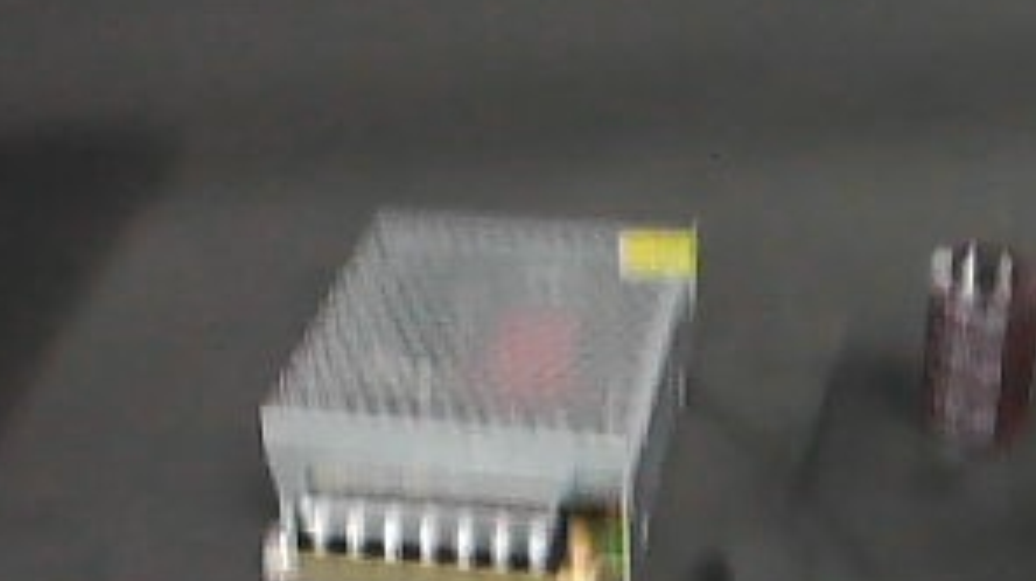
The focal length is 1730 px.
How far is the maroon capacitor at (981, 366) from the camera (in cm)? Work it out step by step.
Actual size ≈ 5.7 cm
Edge pixels: (981, 243), (981, 449)
Size in the image = 449 − 243 = 206 px
Distance from the camera = focal length × actual size ÷ size in the image = 1730 × 5.7 ÷ 206 = 47.9 cm
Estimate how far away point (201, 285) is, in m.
0.575
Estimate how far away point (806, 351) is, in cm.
52.8
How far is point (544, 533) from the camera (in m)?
0.429
